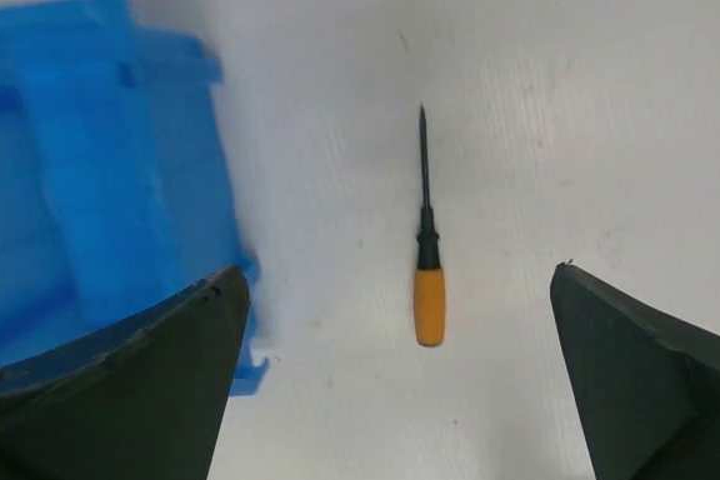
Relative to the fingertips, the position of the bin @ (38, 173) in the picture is higher.
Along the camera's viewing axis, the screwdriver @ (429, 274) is 0.371 metres out.
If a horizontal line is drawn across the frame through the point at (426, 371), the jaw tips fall above it.
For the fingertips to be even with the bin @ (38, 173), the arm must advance 0.163 metres.
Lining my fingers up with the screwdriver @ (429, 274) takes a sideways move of 0.017 metres to the right.
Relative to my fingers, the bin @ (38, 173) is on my left.
